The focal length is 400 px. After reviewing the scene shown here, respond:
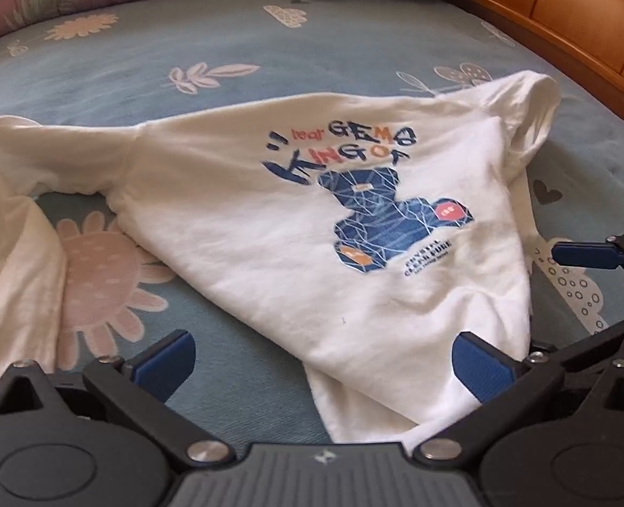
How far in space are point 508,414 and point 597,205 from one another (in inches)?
16.42

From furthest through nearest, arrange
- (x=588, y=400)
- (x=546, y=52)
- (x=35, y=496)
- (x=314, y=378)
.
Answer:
(x=546, y=52) > (x=314, y=378) > (x=588, y=400) > (x=35, y=496)

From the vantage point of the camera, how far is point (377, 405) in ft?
0.633

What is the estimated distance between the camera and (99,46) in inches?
19.73

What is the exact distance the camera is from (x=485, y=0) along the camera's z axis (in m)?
0.760

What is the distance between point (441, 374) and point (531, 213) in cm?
22.9

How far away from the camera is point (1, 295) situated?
0.199 meters

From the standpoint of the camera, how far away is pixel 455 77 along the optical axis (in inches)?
20.77

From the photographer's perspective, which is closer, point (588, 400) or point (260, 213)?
point (588, 400)

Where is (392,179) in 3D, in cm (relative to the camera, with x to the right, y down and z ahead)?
(6.8, -6.2, 32.5)

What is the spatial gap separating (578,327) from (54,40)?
2.790ft

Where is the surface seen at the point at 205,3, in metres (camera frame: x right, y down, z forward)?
(-0.217, -0.495, 0.656)

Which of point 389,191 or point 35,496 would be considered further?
point 389,191

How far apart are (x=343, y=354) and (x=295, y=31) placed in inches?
21.64

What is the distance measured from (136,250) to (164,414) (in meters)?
0.222

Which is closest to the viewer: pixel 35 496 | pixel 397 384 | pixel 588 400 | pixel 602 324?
pixel 35 496

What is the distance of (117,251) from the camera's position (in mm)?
267

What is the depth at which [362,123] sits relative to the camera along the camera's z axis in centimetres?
36.1

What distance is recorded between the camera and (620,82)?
53.7cm

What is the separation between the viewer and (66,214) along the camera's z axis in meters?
0.287

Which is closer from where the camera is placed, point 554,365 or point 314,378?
point 554,365

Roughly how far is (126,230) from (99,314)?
0.229ft

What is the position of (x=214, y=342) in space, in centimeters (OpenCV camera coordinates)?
(-6.0, 5.4, 23.2)
